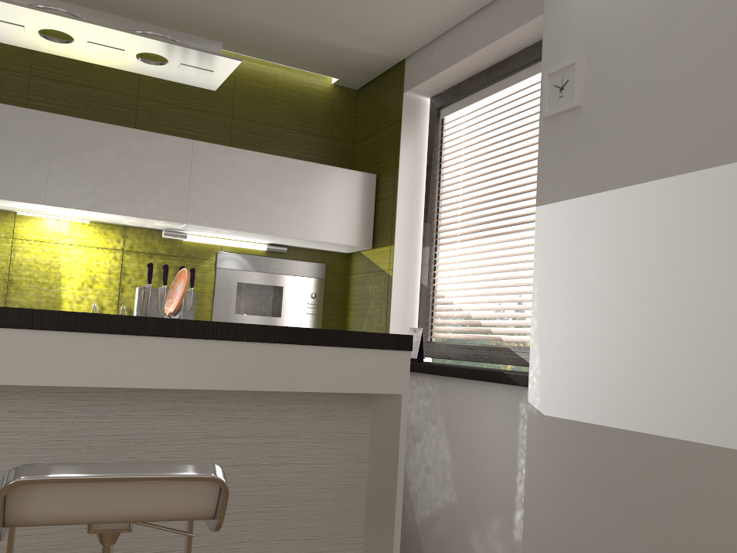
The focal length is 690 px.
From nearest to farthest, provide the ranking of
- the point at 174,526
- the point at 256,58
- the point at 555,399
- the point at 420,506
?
the point at 174,526, the point at 555,399, the point at 420,506, the point at 256,58

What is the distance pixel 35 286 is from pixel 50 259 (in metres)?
0.15

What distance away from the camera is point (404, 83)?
380cm

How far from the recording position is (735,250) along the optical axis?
6.04 feet

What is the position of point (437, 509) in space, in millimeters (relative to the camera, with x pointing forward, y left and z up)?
(3125, -316, -1063)

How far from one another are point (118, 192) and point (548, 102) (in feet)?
6.64

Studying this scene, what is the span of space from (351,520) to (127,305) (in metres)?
1.86

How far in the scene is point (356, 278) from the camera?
4085mm

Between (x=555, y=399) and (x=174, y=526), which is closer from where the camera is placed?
(x=174, y=526)

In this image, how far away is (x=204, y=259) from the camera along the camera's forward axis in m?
3.80

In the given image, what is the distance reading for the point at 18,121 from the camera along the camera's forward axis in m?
3.10

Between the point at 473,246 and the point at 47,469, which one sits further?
the point at 473,246

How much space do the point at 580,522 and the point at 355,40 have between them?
8.43 feet

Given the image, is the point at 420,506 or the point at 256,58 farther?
the point at 256,58

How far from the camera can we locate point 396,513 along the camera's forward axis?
221cm

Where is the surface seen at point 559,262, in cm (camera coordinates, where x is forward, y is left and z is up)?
(243, -68, 5)

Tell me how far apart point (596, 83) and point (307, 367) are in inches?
54.0

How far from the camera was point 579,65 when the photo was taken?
2404mm

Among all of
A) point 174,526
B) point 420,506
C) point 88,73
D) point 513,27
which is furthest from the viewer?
point 88,73

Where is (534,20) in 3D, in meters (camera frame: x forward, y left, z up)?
(2.88, -0.69, 1.07)

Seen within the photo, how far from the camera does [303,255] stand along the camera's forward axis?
407 centimetres

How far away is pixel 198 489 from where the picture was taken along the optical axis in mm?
1307

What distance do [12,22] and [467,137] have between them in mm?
10600
